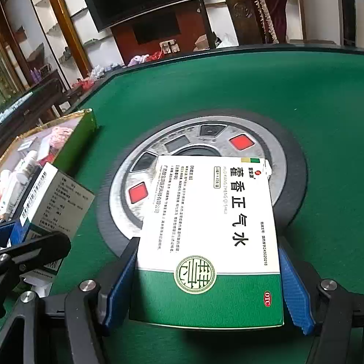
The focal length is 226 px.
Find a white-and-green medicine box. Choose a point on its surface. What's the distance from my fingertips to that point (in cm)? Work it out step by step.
Where the fingertips would meet: pixel (210, 243), depth ≈ 12.9 cm
White-and-green medicine box: pixel (211, 237), depth ≈ 10.9 cm
Forward = object depth − fingertip depth = 10.9 − 12.9 = -2.0 cm
Right of the fingertips ≈ 0.1 cm
Down from the fingertips ≈ -0.9 cm
Total distance = √(forward² + right² + down²) = √((-2.0)² + 0.1² + (-0.9)²) = 2.2 cm
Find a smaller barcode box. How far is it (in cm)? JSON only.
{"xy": [57, 196], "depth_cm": 12.1}
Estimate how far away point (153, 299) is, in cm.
8.9
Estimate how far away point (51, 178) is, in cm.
11.7
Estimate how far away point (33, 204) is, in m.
0.11
